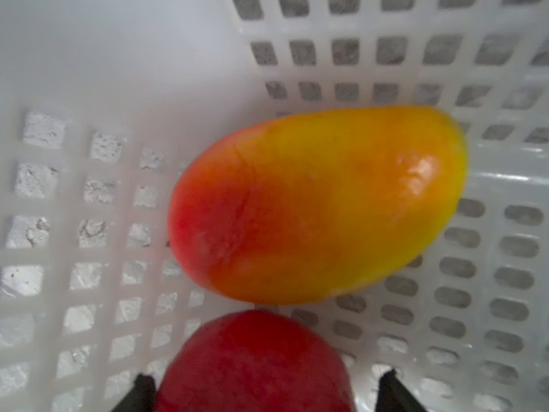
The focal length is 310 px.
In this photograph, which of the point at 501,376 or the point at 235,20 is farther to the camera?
the point at 501,376

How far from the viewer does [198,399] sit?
6.7cm

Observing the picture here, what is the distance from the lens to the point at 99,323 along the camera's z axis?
81 millimetres

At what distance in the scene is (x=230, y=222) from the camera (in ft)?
0.238

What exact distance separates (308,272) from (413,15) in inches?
2.17

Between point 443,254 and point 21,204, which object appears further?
point 443,254

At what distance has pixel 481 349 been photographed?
0.332ft

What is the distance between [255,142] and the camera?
0.251ft

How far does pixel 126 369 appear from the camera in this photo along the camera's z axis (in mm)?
89

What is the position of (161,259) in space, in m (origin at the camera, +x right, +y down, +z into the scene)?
(-0.036, 0.016, 0.095)

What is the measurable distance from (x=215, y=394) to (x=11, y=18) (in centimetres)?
8.0

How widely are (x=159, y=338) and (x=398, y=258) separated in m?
0.077

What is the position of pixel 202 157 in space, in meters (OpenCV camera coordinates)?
(-0.019, -0.012, 0.082)

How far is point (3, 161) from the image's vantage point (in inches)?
2.36

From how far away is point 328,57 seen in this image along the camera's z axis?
0.078 metres

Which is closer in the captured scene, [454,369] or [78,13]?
[78,13]

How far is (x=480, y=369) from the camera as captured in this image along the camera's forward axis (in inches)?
3.97

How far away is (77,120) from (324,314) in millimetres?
97

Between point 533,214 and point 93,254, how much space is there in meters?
0.130

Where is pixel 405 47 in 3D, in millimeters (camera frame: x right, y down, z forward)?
(29, -33, 70)

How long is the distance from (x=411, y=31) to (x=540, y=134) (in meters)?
0.050
